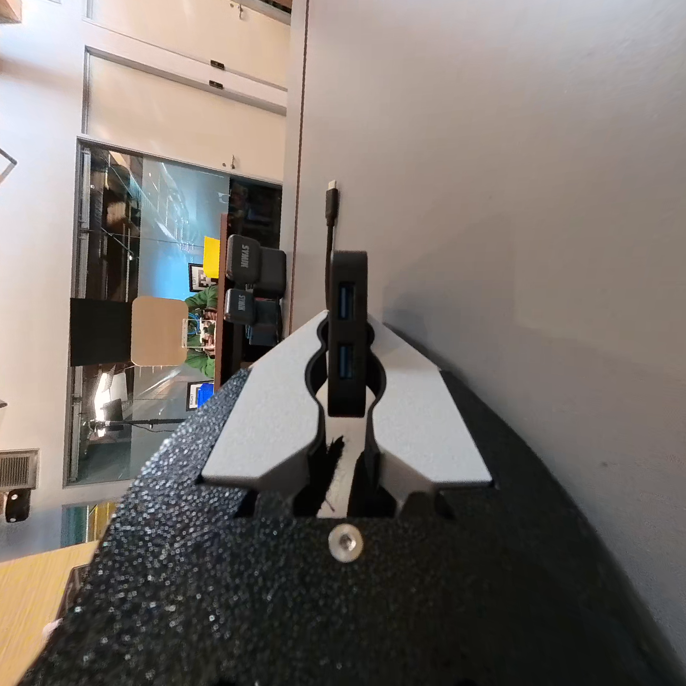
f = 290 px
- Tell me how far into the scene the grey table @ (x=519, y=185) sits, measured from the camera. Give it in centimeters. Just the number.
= 8.2
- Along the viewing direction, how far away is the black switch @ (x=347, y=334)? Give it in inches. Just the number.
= 3.9
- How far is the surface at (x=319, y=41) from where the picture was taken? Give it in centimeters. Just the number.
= 32.0
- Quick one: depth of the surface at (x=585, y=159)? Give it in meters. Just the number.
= 0.067
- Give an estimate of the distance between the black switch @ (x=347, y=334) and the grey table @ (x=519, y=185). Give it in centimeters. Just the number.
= 6.7
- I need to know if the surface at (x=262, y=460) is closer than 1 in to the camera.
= No
